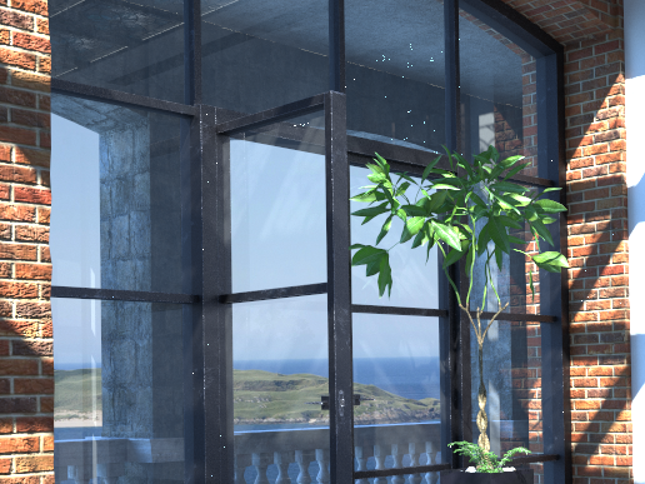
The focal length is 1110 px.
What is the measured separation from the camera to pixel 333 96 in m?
4.45

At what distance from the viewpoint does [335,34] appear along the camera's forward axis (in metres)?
5.65

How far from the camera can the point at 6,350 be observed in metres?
3.81

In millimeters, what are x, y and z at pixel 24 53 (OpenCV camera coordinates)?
(-1018, -639, 3999)

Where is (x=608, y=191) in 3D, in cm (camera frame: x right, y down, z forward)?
(168, -30, 649)

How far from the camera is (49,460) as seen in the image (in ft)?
12.7

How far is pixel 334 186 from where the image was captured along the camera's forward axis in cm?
440

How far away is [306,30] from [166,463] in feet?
7.24

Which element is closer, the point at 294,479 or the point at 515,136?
the point at 294,479

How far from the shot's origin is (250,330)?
15.7 feet

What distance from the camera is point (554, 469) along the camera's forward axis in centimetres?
650

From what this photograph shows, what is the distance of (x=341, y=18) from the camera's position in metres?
5.66

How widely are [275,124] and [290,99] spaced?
70cm

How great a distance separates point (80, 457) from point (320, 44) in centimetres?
235

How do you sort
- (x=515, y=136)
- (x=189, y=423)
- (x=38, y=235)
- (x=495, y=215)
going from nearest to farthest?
(x=38, y=235), (x=189, y=423), (x=495, y=215), (x=515, y=136)

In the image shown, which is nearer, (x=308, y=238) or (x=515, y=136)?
(x=308, y=238)

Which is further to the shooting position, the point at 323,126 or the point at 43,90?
the point at 323,126

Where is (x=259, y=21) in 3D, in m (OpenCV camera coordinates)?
(-0.29, -1.02, 5.35)

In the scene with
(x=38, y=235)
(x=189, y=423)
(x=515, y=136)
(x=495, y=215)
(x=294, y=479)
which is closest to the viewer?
(x=38, y=235)

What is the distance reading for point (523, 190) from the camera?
5.31 m

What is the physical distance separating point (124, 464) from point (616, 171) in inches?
135

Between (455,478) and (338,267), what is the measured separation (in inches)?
56.7

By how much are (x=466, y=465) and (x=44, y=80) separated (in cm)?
308
